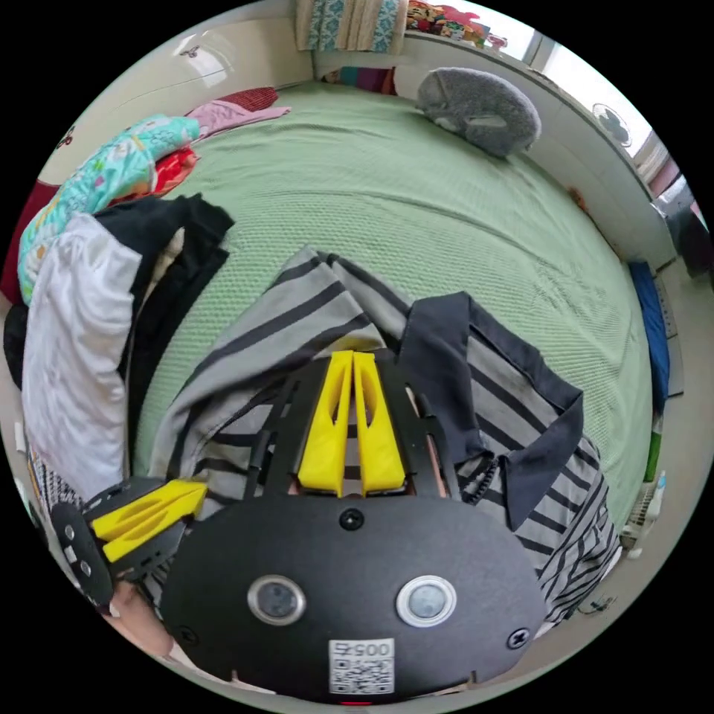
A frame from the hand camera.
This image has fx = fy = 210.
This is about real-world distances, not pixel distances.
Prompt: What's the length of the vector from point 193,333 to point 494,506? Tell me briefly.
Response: Looks like 33.9 cm.

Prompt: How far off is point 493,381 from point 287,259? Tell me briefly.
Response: About 23.1 cm.

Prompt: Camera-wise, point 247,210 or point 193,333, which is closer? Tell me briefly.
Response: Point 193,333.

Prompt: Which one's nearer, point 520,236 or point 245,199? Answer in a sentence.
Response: That's point 245,199.

